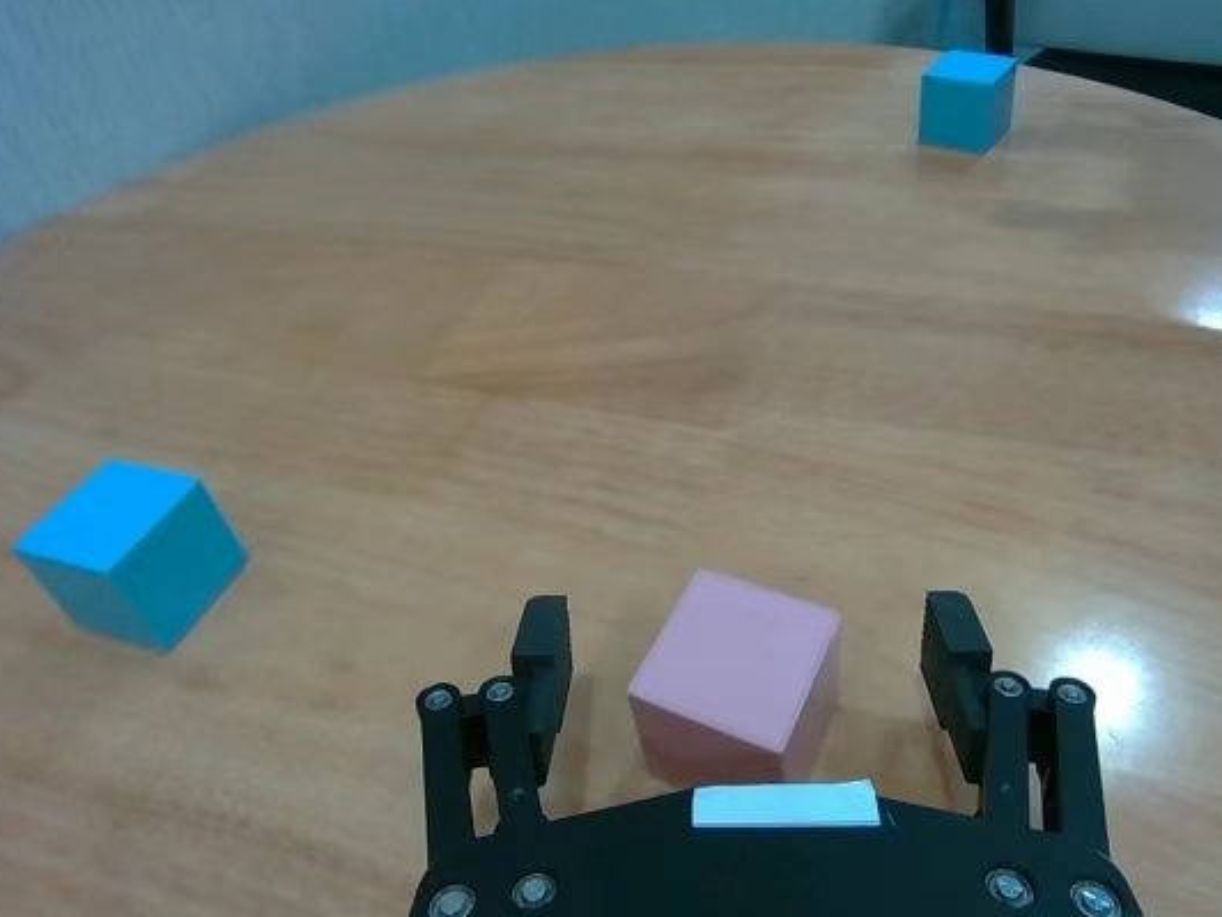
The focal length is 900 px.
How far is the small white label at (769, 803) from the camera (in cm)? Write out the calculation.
Real size ≈ 2.2 cm
Edges: (692, 803), (876, 803)
Apparent size = 876 - 692 = 184 px
Depth = focal length × real size / apparent size = 900 × 2.2 / 184 = 10.8 cm
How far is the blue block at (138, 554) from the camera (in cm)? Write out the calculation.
Real size ≈ 4.3 cm
Edges: (69, 616), (209, 493)
Apparent size = √((209 - 69)² + (616 - 493)²) = 186 px
Depth = focal length × real size / apparent size = 900 × 4.3 / 186 = 20.8 cm
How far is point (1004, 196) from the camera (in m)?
0.341
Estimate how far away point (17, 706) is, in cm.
20.5
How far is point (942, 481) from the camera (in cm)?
23.2
